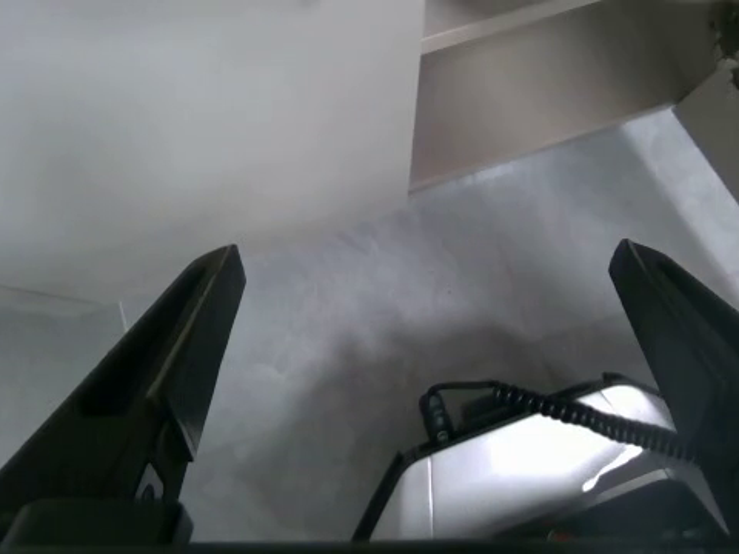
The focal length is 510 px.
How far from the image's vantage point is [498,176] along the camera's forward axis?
746 mm

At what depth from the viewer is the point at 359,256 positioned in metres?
0.731

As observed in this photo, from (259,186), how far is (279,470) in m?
0.427

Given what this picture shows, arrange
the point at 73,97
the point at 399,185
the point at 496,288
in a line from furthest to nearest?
the point at 496,288
the point at 399,185
the point at 73,97

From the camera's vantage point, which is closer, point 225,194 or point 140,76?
point 140,76

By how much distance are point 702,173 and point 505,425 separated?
0.555 metres

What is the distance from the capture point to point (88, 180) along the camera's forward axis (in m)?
0.329

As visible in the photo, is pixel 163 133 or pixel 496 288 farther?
pixel 496 288

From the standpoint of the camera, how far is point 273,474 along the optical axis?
2.249 ft

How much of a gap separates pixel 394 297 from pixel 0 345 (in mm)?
454

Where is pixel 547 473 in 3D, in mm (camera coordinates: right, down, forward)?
(165, 182, 453)

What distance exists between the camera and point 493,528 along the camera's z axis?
45.2 centimetres

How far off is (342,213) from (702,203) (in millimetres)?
549

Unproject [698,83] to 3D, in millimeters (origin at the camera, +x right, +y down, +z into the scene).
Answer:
(394, -232, 580)

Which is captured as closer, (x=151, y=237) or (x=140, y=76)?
(x=140, y=76)

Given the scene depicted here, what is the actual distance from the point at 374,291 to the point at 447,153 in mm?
221

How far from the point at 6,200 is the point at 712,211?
839 mm

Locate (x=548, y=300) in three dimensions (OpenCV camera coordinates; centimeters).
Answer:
(25.9, 3.4, 71.0)

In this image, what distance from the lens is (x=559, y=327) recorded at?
70.4 cm

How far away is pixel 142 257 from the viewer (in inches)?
19.81

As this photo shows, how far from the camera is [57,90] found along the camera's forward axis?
0.783 ft

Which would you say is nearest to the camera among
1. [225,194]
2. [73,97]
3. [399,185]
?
[73,97]

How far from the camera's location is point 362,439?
690 mm
